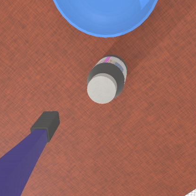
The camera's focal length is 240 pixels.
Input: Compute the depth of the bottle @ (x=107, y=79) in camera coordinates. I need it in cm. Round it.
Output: 24 centimeters
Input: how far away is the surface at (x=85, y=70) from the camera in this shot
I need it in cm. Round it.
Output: 34 centimeters
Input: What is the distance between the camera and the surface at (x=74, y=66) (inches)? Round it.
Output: 14 inches
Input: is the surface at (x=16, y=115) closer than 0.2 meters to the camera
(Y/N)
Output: N
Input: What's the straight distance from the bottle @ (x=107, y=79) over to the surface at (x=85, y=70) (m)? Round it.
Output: 0.11 meters
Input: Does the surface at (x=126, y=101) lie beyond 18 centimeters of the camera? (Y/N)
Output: Y
